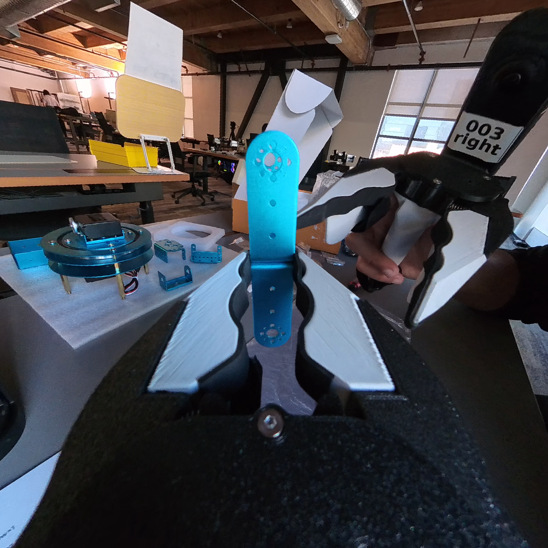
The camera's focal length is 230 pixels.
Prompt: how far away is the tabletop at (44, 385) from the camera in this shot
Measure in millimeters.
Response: about 209 millimetres

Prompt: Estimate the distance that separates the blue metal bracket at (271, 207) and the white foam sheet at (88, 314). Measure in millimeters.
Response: about 297 millimetres

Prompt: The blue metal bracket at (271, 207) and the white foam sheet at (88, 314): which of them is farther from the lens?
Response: the white foam sheet

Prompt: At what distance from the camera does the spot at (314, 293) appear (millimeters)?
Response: about 98 millimetres

